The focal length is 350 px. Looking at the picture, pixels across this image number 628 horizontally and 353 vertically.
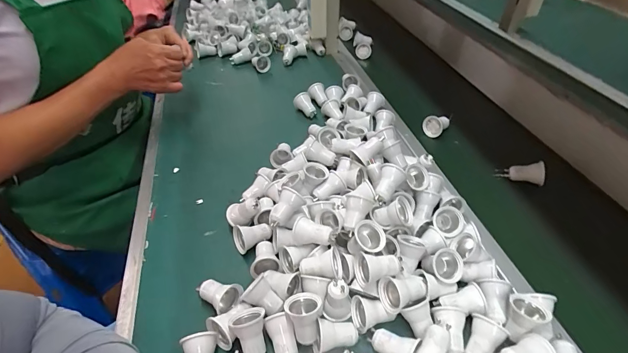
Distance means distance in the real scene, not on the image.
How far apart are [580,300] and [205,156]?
596mm

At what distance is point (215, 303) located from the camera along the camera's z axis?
1.157 feet

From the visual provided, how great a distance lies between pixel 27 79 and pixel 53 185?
0.18m

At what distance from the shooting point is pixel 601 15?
1102 mm

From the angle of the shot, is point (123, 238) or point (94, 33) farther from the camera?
point (123, 238)

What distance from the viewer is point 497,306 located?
339mm

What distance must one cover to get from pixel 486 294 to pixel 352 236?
0.14 m

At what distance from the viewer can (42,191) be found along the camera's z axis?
21.42 inches

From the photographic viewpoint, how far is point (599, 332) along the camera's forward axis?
0.48 metres

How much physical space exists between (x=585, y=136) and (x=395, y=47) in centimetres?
41.3

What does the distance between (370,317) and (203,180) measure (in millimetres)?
310

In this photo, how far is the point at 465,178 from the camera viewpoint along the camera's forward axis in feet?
1.88

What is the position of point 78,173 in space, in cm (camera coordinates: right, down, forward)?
(-38.9, -0.5, 57.1)

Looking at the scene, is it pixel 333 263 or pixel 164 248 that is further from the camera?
pixel 164 248

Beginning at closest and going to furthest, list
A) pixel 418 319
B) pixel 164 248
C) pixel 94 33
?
pixel 418 319
pixel 164 248
pixel 94 33

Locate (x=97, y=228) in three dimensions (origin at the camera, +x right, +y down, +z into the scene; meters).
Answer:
(-0.360, 0.087, 0.577)

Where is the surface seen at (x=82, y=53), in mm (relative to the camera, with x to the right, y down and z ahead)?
(-324, -172, 484)

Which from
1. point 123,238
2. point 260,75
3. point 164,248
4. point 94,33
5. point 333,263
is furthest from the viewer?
point 260,75

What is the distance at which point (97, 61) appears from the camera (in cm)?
50.3

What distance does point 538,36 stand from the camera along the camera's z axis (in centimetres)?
116.1

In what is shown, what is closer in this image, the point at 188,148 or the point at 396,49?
the point at 188,148

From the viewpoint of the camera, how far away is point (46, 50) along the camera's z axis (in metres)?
0.45

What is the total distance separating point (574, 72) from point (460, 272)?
64.2 centimetres
